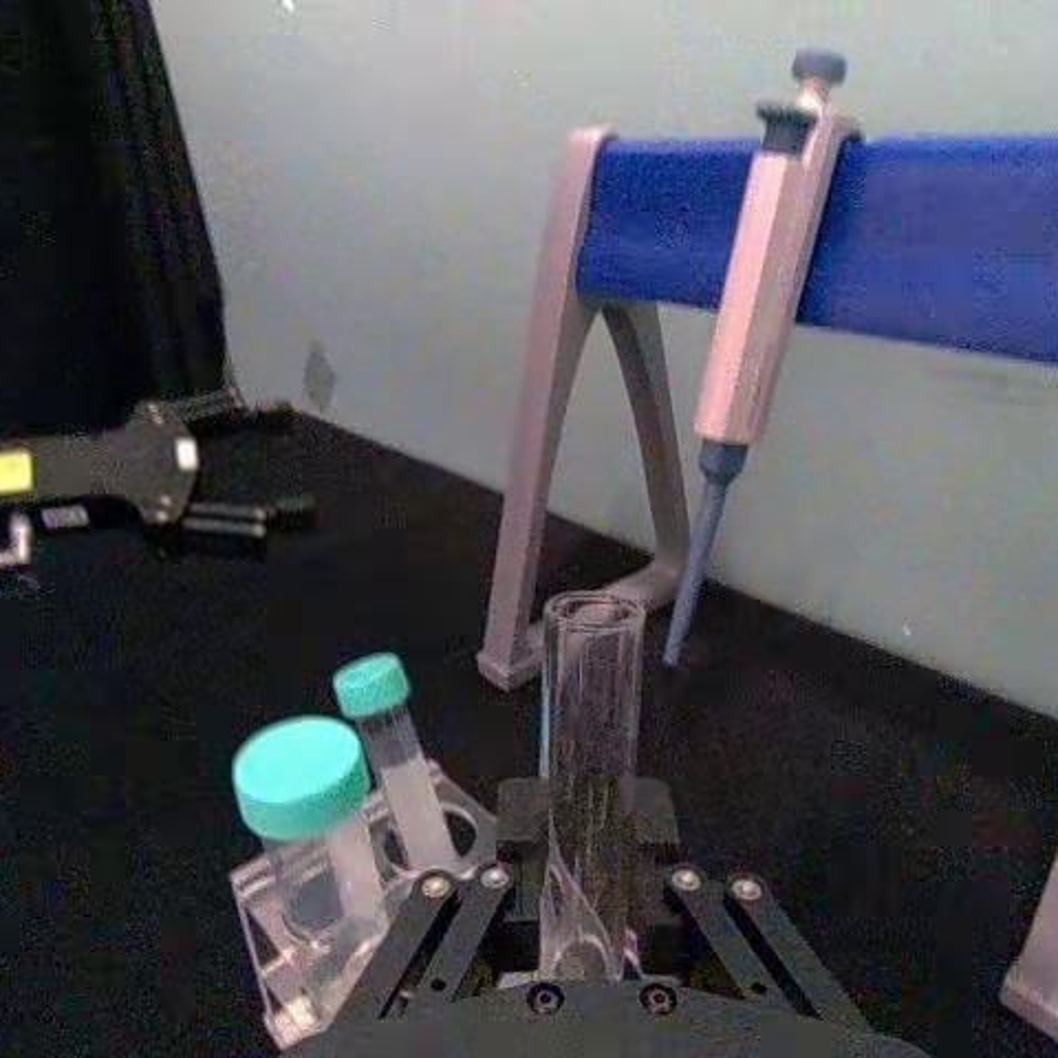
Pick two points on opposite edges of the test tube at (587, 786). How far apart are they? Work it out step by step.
Real span ≈ 1.3 cm
Edges: (550, 785), (631, 788)
Span in pixels = sqrt((631 - 550)^2 + (788 - 785)^2) = 81 px
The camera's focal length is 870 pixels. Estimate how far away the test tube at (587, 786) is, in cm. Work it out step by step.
Depth = focal length * real span / span in pixels = 870 * 1.3 / 81 = 14.0 cm
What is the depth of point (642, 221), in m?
0.384
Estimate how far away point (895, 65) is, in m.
0.393
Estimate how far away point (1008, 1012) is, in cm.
29.2
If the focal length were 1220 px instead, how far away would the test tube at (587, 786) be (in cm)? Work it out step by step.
Depth = focal length * real span / span in pixels = 1220 * 1.3 / 81 = 19.6 cm
